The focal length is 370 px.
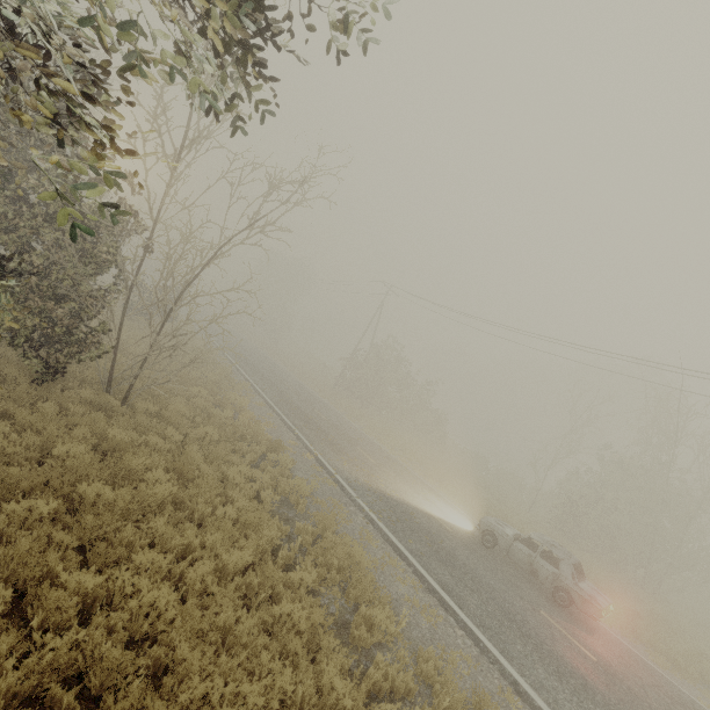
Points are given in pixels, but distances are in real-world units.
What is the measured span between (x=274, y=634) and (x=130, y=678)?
7.96 feet

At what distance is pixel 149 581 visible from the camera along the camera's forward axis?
206 inches

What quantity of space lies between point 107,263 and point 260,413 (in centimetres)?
945

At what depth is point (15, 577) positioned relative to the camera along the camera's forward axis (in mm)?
4622

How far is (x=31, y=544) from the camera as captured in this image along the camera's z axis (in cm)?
471

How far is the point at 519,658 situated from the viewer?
7946mm

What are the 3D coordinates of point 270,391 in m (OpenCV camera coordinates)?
(-5.00, 2.19, 21.98)

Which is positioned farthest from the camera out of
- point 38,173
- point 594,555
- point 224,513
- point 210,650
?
point 594,555

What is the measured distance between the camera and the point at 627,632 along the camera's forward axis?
13.0 m

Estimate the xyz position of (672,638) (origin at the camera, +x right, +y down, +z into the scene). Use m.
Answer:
(11.98, 10.73, 14.09)

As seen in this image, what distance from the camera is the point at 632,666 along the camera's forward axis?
1010cm

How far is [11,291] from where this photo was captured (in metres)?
8.29

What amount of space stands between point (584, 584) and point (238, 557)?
37.2ft

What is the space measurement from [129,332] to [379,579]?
16.8 m

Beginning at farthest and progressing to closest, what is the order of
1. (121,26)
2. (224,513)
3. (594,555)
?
(594,555) > (224,513) > (121,26)

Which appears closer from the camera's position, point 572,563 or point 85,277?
point 85,277

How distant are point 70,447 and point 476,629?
30.6 feet

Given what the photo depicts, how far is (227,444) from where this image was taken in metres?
11.3

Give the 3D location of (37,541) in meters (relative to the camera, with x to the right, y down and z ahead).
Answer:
(-4.51, 2.65, 5.24)

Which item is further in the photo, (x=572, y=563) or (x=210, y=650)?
(x=572, y=563)

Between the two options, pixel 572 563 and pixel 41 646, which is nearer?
pixel 41 646
